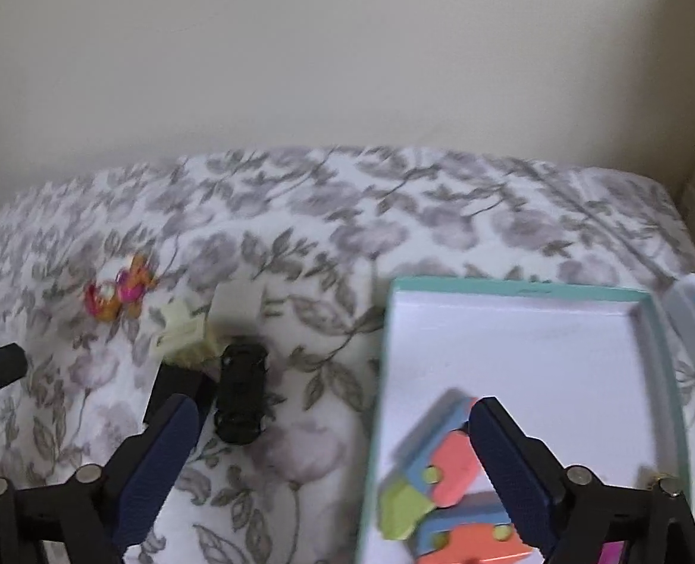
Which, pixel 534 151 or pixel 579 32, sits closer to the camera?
pixel 579 32

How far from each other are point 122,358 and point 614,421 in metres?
0.409

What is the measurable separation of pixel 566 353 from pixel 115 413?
1.196ft

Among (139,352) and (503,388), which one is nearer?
(503,388)

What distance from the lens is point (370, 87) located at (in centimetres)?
39.3

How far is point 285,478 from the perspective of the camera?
0.697 feet

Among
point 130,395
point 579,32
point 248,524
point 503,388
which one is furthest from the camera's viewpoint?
point 579,32

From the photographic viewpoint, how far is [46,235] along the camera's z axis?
430 millimetres

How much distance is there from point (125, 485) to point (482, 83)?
0.461 metres

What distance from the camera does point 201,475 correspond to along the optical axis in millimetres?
215

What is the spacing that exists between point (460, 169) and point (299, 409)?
30.7 cm

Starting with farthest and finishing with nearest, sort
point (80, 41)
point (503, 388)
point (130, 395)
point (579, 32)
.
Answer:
point (80, 41)
point (579, 32)
point (130, 395)
point (503, 388)

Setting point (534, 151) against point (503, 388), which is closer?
point (503, 388)

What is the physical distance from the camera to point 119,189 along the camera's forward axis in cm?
46.4

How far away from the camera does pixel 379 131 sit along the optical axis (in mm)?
431

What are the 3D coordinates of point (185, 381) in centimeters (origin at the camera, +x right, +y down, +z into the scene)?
(-11.3, 6.9, 23.3)

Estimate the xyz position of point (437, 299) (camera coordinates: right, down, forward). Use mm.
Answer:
(69, 13, 275)

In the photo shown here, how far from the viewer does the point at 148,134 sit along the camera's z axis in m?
0.478

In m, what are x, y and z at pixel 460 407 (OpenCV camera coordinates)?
(0.071, 0.077, 0.211)

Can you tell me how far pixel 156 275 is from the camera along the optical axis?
34.0 cm

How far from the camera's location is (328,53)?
36.9 centimetres

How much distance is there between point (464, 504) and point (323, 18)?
46.9 cm

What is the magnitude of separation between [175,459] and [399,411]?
0.173 m
